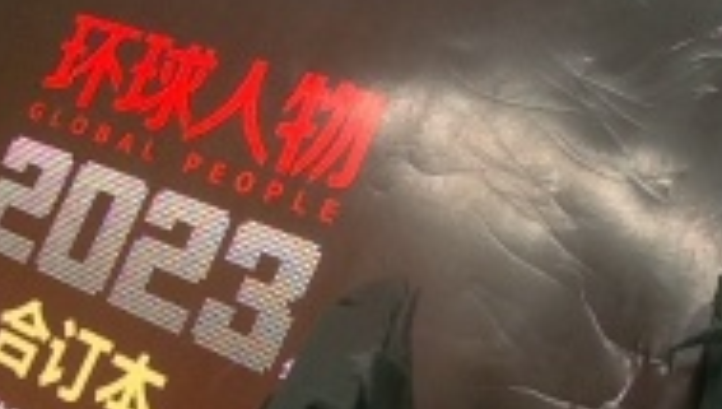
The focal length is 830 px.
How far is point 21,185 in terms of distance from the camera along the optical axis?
0.17 metres

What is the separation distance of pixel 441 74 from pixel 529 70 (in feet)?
0.05

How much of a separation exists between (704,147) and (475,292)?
38mm

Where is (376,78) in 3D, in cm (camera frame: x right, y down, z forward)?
(0.3, -2.1, 14.2)

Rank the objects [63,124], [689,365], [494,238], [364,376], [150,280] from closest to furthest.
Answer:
[364,376] → [689,365] → [494,238] → [150,280] → [63,124]

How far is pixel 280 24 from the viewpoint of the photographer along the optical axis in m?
0.16

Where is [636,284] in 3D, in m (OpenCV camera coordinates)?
(0.037, 0.011, 0.108)

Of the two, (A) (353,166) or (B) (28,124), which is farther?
(B) (28,124)

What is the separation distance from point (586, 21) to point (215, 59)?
69 millimetres

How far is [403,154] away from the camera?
0.13 meters

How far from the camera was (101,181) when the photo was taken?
0.535 feet

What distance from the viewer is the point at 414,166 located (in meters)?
0.13

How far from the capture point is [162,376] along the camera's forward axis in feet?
0.46

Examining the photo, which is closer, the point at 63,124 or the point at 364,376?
the point at 364,376

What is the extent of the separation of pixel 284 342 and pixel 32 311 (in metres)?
0.06

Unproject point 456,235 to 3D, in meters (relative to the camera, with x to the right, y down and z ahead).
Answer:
(0.015, 0.005, 0.124)

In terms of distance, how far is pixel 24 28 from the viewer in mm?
190

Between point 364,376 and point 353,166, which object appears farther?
point 353,166

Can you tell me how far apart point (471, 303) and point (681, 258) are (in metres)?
0.03

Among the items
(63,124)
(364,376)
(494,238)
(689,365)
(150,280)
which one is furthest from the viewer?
(63,124)

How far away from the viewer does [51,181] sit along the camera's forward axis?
0.556 ft

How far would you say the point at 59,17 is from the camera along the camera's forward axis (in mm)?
186
